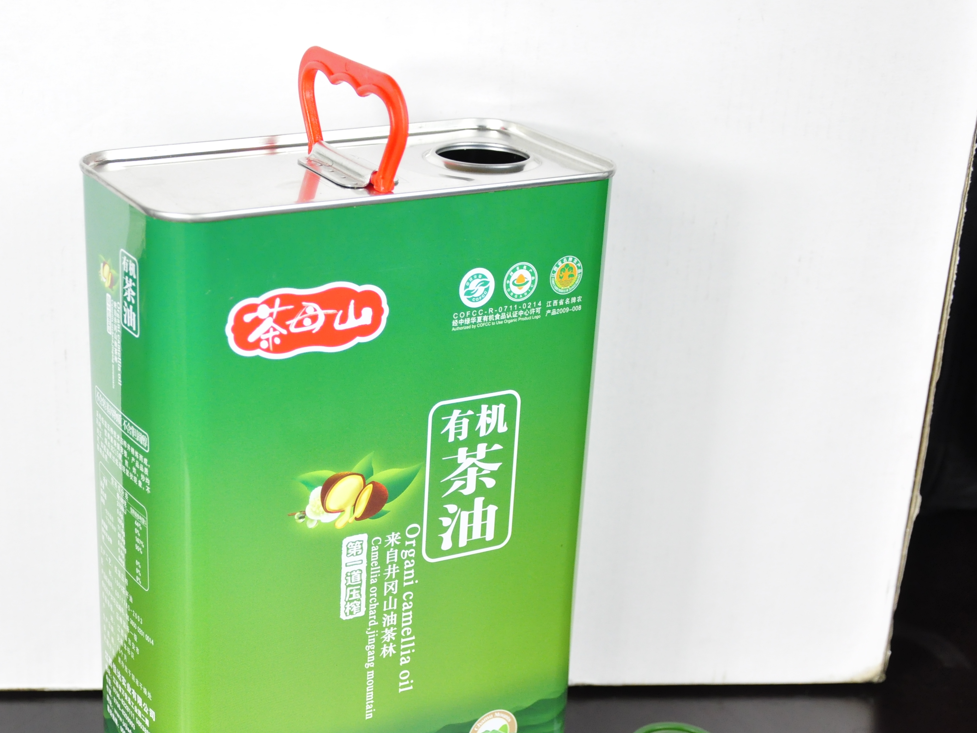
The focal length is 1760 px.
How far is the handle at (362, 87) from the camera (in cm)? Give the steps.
Endpoints: (353, 60), (353, 187)
Actual span ≈ 4.1 cm
Span in the image = 187 − 60 = 127 px
Distance from the camera = focal length × actual span ÷ span in the image = 1760 × 4.1 ÷ 127 = 56.8 cm
